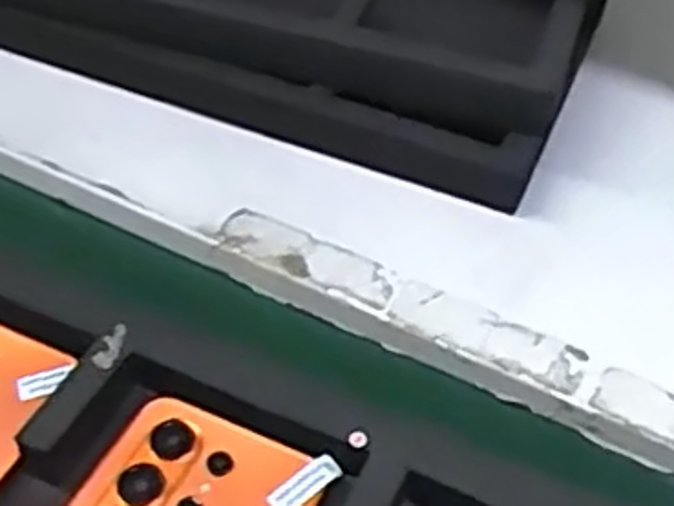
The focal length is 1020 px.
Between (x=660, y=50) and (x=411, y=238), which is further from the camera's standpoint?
(x=660, y=50)

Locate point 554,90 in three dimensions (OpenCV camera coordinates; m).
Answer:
(0.122, -0.091, 0.558)

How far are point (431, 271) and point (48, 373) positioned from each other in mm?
202

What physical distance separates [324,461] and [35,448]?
0.103 metres

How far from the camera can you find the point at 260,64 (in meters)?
0.574

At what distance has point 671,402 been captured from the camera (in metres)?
0.475

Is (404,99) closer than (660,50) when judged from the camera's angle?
Yes

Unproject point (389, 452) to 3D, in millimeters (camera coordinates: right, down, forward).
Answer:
(20, 71, 372)

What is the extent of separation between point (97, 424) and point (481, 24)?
32.2 cm

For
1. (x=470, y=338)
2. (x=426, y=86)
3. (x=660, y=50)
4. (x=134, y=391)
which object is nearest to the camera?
(x=134, y=391)

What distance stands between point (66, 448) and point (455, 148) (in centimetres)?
27.1

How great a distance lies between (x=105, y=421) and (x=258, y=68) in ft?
0.828

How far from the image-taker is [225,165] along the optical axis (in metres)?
0.590

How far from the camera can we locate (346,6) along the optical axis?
0.576 meters

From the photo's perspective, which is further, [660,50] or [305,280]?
[660,50]

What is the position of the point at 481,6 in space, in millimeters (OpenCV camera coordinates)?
(85, -146, 591)

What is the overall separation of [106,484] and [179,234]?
0.622 ft

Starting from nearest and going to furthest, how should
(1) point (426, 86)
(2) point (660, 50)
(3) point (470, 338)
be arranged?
(3) point (470, 338) < (1) point (426, 86) < (2) point (660, 50)

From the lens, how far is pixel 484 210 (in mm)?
552

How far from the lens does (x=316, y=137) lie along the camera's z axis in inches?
22.99

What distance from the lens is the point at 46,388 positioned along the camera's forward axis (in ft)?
1.312

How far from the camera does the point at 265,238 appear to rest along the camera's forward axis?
1.767 ft

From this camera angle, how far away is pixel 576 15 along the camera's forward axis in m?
0.592
